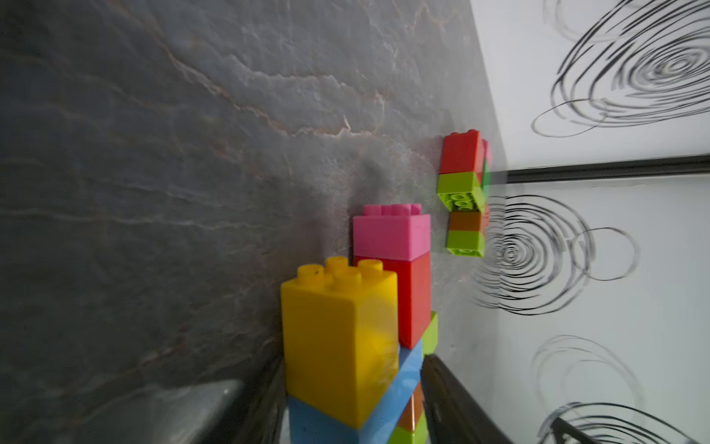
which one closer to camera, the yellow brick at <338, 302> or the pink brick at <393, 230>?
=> the yellow brick
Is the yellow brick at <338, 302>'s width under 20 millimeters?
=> No
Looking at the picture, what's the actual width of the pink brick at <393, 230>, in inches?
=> The pink brick at <393, 230>: about 0.9 inches.
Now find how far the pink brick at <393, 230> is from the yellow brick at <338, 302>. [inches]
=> I'd say 1.9 inches.
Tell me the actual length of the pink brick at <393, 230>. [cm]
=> I'd put the pink brick at <393, 230> at 3.9 centimeters.
